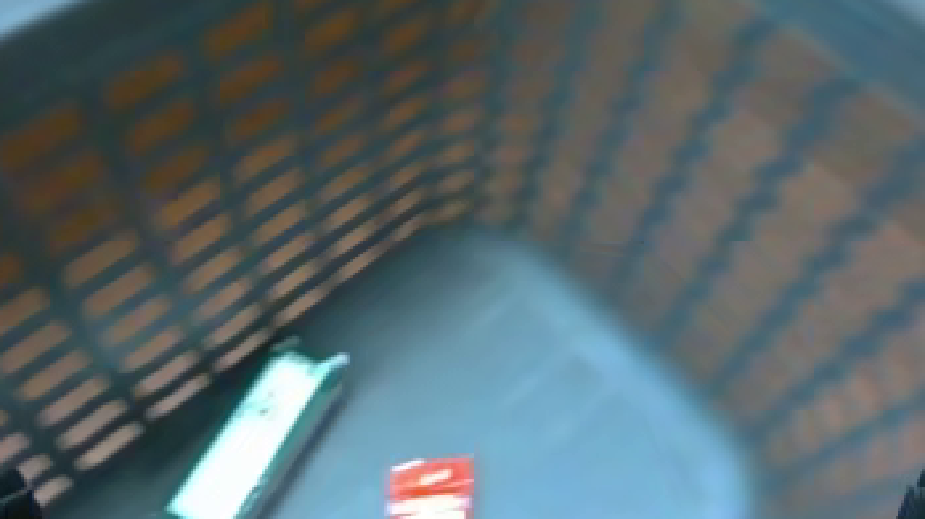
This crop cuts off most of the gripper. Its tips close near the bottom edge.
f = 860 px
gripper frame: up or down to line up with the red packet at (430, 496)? down
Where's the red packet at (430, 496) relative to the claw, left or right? left
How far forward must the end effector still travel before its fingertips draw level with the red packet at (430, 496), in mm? 239 mm
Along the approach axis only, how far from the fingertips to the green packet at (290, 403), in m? 0.257 m
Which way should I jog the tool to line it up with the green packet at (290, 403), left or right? left
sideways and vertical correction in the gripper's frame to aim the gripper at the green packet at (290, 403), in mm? left 89 mm, down 190 mm
